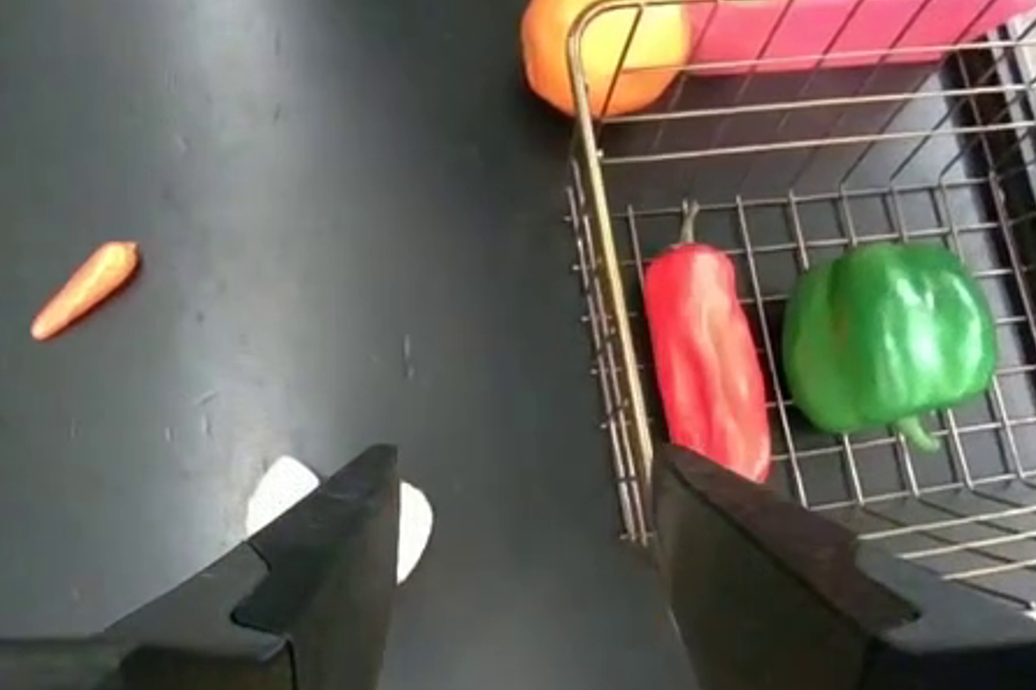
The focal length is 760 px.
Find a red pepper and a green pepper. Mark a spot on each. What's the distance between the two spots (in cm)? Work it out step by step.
Red pepper: at (704, 358), depth ≈ 32.8 cm
Green pepper: at (890, 340), depth ≈ 29.6 cm
Offset across the image ≈ 6.4 cm
Depth offset = 32.8 - 29.6 = 3.2 cm
Distance = √(offset across the image² + depth offset²) = √(6.4² + 3.2²) = 7.2 cm
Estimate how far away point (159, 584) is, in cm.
31.5
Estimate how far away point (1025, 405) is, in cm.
37.2
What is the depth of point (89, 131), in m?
0.352
